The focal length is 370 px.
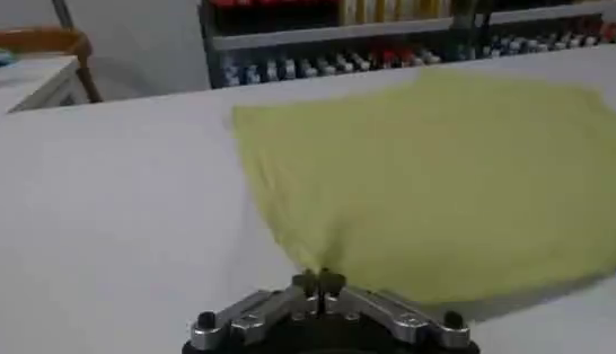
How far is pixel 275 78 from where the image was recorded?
1.393m

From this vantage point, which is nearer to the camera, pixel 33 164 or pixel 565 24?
pixel 33 164

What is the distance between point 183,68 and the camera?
184.4cm

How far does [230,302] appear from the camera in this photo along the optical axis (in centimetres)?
26.8

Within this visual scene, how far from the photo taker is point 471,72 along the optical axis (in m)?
0.676

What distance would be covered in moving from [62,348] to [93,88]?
137.5 cm

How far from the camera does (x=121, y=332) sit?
24.9 cm

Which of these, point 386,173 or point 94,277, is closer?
point 94,277

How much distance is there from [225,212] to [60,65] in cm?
75.6

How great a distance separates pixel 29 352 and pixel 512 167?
459 mm

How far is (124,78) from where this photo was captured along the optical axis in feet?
5.982

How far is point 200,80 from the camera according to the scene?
6.182 feet

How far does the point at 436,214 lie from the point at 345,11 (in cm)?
118.0

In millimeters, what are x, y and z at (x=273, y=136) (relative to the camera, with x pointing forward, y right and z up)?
(477, -44, 51)

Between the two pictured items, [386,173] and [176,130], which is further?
[176,130]

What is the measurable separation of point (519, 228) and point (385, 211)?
114 millimetres

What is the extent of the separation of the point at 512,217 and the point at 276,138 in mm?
275

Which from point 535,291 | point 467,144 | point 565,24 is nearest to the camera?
point 535,291

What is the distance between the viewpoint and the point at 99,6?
64.89 inches

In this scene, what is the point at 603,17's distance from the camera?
6.264ft

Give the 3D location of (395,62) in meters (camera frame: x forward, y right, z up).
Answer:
(1.478, 0.340, 0.447)

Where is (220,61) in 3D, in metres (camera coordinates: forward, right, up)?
(1.555, -0.366, 0.482)

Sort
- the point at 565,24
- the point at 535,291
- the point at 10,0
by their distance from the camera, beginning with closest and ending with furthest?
the point at 535,291, the point at 10,0, the point at 565,24
